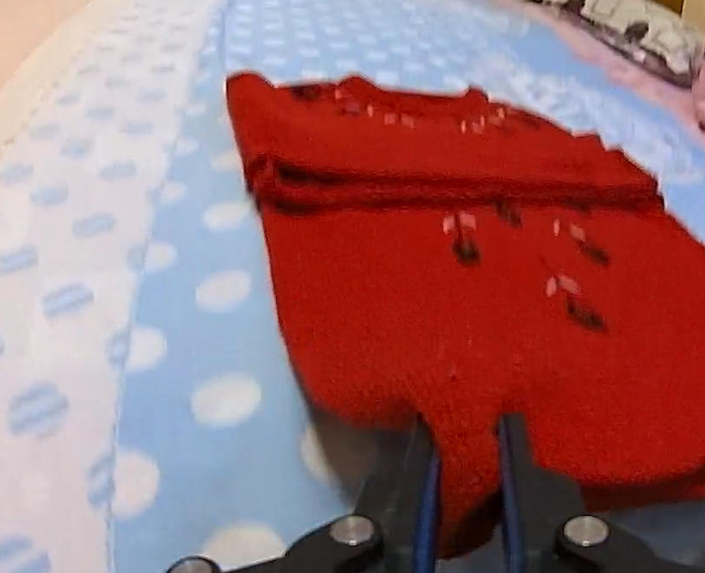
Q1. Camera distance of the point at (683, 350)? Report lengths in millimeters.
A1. 263 mm

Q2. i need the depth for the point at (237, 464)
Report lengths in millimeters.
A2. 198 mm

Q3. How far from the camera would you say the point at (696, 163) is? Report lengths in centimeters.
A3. 61.7 cm

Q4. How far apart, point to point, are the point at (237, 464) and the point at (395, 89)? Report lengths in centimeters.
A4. 44.4 cm

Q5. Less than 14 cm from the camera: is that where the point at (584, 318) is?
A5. No

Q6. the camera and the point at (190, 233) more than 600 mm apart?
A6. No

